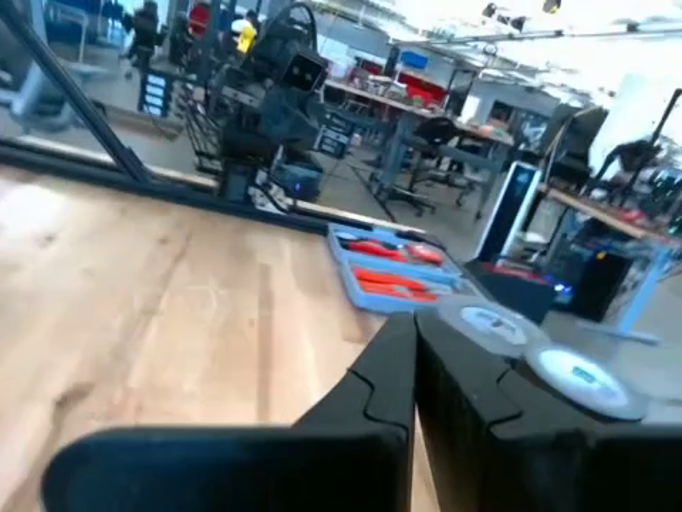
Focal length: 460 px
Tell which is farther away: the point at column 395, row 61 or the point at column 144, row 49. the point at column 395, row 61
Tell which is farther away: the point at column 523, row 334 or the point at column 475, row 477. the point at column 523, row 334
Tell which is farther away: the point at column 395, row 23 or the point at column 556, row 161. the point at column 395, row 23
